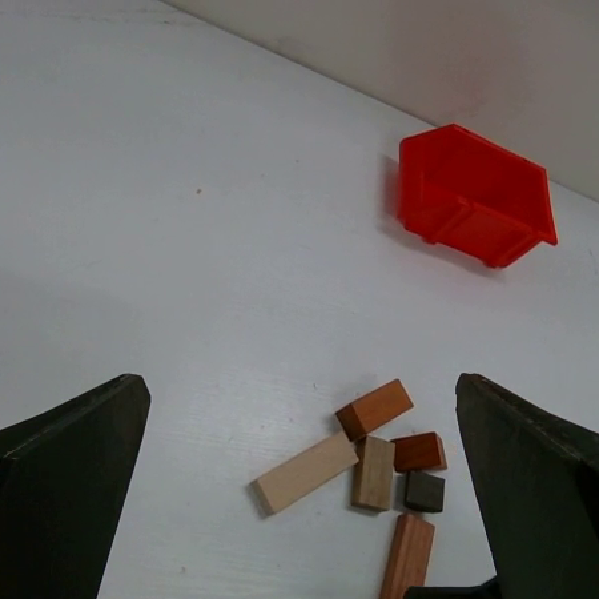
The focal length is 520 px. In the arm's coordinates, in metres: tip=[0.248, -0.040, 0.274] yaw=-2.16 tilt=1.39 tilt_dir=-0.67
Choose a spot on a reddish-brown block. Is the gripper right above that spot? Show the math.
Reddish-brown block: at (417, 451)
Going straight down, the gripper lands at: (157, 513)
Offset right in the picture: about 0.216 m
Offset up in the picture: about 0.062 m
Picture right, in the arm's axes = (cos(yaw), sin(yaw)) = (cos(-2.16), sin(-2.16)) = (-0.556, -0.831)
Picture up, in the arm's axes = (-sin(yaw), cos(yaw)) = (0.831, -0.556)
Move = offset right * picture right + offset up * picture up = 0.216 * (-0.556, -0.831) + 0.062 * (0.831, -0.556) = (-0.069, -0.214) m
Goal = tip + move = (0.248, -0.040) + (-0.069, -0.214) = (0.179, -0.254) m
Length of the move = sqrt((-0.069)^2 + (-0.214)^2) = 0.225 m
Lined up (within 0.02 m)? 0.225 >= 0.02, so no
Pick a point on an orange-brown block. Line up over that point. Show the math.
Orange-brown block: at (366, 413)
Going straight down, the gripper lands at: (157, 513)
Offset right in the picture: about 0.159 m
Offset up in the picture: about 0.086 m
Picture right, in the arm's axes = (cos(yaw), sin(yaw)) = (cos(-2.16), sin(-2.16)) = (-0.556, -0.831)
Picture up, in the arm's axes = (-sin(yaw), cos(yaw)) = (0.831, -0.556)
Move = offset right * picture right + offset up * picture up = 0.159 * (-0.556, -0.831) + 0.086 * (0.831, -0.556) = (-0.017, -0.180) m
Goal = tip + move = (0.248, -0.040) + (-0.017, -0.180) = (0.231, -0.220) m
Length of the move = sqrt((-0.017)^2 + (-0.180)^2) = 0.181 m
Lined up already (within 0.02 m)? 0.181 >= 0.02, so no
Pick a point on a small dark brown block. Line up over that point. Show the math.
Small dark brown block: at (423, 489)
Going straight down, the gripper lands at: (157, 513)
Offset right in the picture: about 0.220 m
Offset up in the picture: about 0.029 m
Picture right, in the arm's axes = (cos(yaw), sin(yaw)) = (cos(-2.16), sin(-2.16)) = (-0.556, -0.831)
Picture up, in the arm's axes = (-sin(yaw), cos(yaw)) = (0.831, -0.556)
Move = offset right * picture right + offset up * picture up = 0.220 * (-0.556, -0.831) + 0.029 * (0.831, -0.556) = (-0.098, -0.199) m
Goal = tip + move = (0.248, -0.040) + (-0.098, -0.199) = (0.150, -0.239) m
Length of the move = sqrt((-0.098)^2 + (-0.199)^2) = 0.222 m
Lined up already (within 0.02 m)? 0.222 >= 0.02, so no
